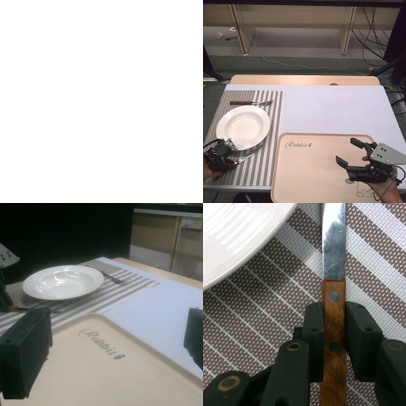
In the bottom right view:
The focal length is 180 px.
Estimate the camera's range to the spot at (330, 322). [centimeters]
9.2 centimeters.
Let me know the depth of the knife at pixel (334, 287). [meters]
0.092 meters.
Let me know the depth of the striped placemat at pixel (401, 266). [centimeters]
10.8 centimeters.
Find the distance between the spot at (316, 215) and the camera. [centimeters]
11.1 centimeters.
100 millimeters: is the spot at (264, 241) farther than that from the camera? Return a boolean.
False
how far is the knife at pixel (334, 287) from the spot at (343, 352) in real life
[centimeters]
3.3 centimeters.
